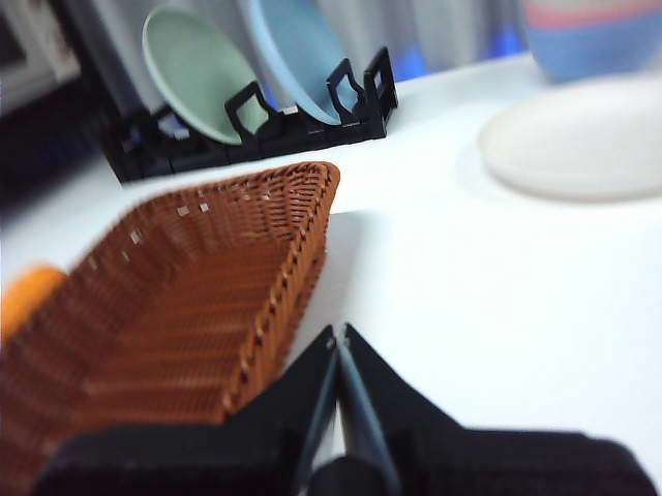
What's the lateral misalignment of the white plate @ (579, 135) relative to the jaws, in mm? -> The left/right displacement of the white plate @ (579, 135) relative to the tool tip is 215 mm to the right.
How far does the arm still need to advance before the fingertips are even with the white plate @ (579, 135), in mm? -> The forward distance from the fingertips along the gripper's axis to the white plate @ (579, 135) is 310 mm.
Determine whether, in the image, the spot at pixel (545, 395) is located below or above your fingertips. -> The spot at pixel (545, 395) appears below the fingertips in the image.
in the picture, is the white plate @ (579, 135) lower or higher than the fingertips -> In the picture, the white plate @ (579, 135) appears higher than the fingertips.
